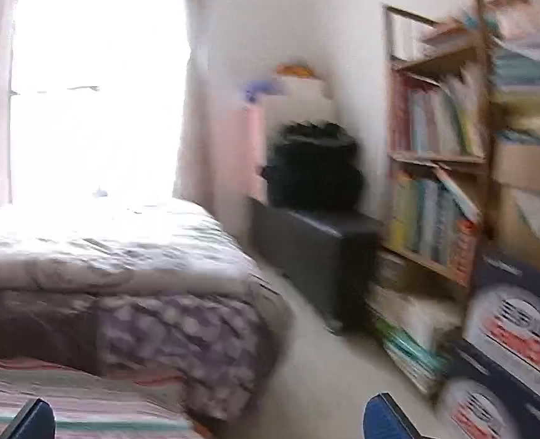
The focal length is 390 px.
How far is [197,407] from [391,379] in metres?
0.742

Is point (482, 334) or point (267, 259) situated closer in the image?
point (482, 334)

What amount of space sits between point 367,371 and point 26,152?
2609 millimetres

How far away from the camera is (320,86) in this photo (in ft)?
7.595

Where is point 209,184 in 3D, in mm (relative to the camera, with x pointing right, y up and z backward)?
(-407, 242, -2626)

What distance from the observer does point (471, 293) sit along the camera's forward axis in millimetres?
860

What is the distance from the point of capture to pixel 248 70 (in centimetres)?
260.6

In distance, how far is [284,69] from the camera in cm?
233.3

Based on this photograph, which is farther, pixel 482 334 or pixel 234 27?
pixel 234 27

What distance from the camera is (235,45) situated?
256.1cm

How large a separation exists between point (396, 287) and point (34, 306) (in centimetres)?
106.1

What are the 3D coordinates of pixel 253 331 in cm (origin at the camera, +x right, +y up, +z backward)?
(-2.9, -20.6, -69.0)

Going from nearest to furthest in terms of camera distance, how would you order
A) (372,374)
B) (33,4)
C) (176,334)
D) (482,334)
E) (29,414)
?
(29,414)
(176,334)
(482,334)
(372,374)
(33,4)

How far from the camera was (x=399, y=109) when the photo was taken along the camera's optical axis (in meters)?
1.228

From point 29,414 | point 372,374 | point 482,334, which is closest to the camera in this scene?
point 29,414

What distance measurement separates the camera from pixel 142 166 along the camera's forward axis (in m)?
2.621

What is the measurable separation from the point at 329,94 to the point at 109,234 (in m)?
1.849

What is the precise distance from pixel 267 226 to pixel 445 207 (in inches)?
51.18

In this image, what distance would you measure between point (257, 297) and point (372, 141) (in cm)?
138.1

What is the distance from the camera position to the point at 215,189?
267.3cm

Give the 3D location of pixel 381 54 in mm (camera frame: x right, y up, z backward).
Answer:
(572, 838, -1753)

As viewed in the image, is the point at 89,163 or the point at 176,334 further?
the point at 89,163

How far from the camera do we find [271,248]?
2.179m
